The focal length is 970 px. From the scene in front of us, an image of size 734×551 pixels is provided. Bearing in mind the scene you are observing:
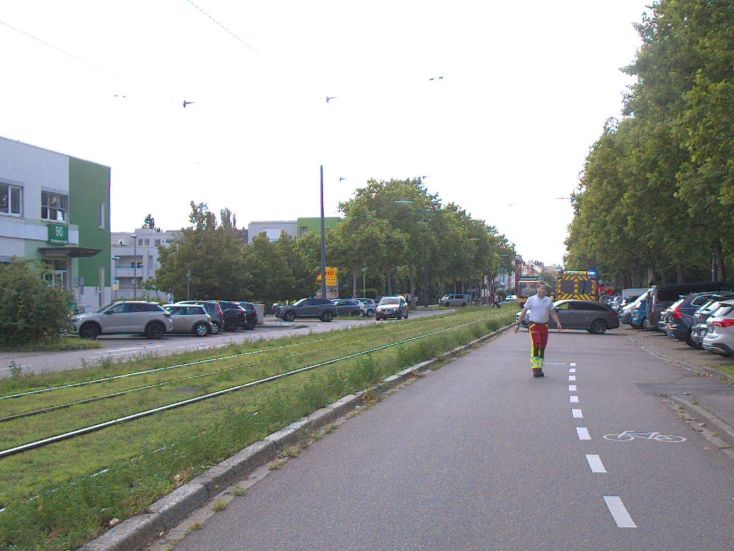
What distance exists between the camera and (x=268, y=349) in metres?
27.4

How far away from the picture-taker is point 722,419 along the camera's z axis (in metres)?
10.7

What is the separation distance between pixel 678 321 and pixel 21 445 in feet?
72.6

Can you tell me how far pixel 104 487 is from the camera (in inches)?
292

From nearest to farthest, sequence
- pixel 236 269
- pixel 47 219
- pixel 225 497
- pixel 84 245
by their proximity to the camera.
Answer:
1. pixel 225 497
2. pixel 47 219
3. pixel 84 245
4. pixel 236 269

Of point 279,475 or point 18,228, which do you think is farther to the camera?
point 18,228

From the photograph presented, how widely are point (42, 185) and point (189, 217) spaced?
1729 centimetres

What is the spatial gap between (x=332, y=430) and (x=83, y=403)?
5076mm

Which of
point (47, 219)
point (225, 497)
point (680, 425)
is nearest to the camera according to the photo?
point (225, 497)

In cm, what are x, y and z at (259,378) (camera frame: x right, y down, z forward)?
(-199, 184, 1843)

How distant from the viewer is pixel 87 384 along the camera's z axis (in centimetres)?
1756

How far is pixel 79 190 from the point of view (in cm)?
5952

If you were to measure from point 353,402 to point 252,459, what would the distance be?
4.59 m

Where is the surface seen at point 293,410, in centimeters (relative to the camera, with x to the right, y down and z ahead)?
(-81, 143, 1095)

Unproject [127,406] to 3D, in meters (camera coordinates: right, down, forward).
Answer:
(-3.37, 1.76, 14.14)

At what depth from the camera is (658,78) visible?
101 ft

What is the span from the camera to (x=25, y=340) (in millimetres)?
33433

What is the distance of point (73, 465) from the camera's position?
29.9ft

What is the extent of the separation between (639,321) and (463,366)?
90.1ft

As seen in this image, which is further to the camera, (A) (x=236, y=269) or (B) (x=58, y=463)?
(A) (x=236, y=269)

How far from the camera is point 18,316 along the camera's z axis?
1298 inches

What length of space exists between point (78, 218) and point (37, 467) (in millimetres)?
52124

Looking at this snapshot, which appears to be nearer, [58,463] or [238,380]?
[58,463]
